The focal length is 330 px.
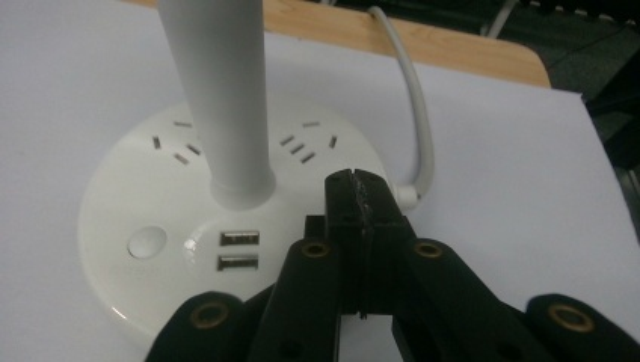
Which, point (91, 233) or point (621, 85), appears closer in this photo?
point (91, 233)

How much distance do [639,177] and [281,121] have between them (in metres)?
1.439

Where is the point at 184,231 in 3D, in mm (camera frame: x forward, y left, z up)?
(111, 45, -17)

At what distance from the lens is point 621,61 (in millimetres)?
1532

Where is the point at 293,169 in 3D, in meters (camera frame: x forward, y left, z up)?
(0.130, 0.010, 0.005)

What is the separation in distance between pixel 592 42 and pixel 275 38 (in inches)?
80.27

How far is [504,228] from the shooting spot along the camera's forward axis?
0.158 metres

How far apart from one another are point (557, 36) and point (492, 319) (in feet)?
6.883

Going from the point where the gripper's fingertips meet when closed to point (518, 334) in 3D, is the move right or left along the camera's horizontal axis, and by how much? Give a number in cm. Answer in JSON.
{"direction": "right", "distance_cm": 2.2}

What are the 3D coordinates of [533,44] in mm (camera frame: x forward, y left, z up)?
(1563, -1034, 662)

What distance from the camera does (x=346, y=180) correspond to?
10.0 cm

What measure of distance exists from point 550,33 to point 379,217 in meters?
2.074

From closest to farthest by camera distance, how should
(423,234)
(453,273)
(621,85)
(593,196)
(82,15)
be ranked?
(453,273)
(423,234)
(593,196)
(82,15)
(621,85)

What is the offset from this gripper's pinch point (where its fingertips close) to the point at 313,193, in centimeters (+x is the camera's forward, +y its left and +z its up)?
(1.2, 1.1, 0.4)

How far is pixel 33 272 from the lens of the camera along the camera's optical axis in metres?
0.127

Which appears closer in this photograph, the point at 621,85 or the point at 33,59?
the point at 33,59

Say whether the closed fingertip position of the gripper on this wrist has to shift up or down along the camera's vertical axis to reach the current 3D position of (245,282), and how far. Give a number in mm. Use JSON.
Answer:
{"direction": "down", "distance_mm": 23}

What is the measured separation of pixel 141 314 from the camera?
0.095 metres

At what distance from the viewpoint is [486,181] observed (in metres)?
0.174

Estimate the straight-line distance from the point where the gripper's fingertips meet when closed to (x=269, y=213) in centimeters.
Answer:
2.7

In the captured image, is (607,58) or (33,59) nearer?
(33,59)

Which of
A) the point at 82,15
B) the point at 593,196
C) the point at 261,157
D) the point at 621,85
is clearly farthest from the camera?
the point at 621,85

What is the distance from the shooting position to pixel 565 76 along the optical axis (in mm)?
1422

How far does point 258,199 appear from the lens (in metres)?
0.118

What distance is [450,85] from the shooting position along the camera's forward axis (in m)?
0.221

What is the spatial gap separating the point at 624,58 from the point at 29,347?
7.268ft

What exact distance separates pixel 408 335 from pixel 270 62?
0.196 m
